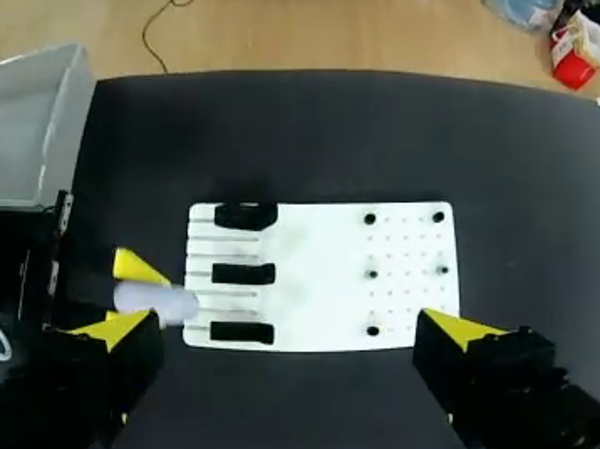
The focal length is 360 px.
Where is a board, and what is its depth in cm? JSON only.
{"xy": [320, 277], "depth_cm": 36.1}
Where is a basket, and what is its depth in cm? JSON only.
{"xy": [4, 128], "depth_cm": 44.7}
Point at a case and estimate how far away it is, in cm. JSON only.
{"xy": [156, 300], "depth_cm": 19.5}
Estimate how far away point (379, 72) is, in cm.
44.9
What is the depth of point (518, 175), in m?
0.397
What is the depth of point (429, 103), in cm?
43.1
